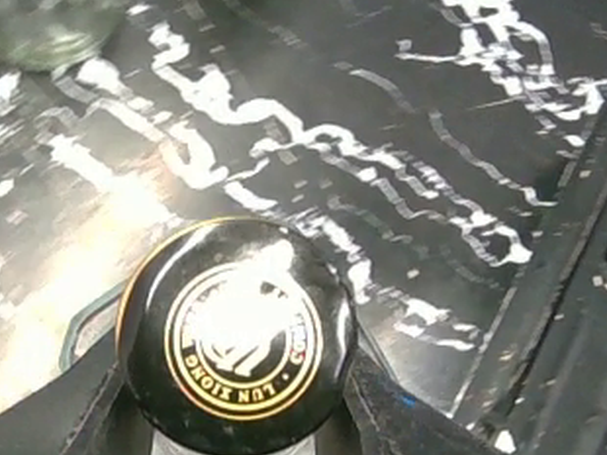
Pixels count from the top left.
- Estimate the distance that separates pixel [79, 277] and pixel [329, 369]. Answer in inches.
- 11.5 in.
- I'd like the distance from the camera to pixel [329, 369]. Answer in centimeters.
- 10.5 cm.
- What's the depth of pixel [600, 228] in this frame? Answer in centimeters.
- 46.1 cm.
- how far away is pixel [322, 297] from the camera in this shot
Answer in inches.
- 4.2 in.
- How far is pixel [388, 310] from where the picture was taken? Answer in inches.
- 16.2 in.
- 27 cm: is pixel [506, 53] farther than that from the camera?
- Yes.
